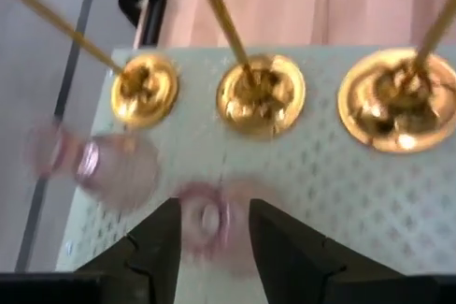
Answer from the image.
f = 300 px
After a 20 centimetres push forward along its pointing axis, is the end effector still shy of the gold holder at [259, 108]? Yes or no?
no
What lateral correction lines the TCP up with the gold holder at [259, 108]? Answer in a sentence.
Lining my fingers up with the gold holder at [259, 108] takes a sideways move of 4.0 centimetres to the right.
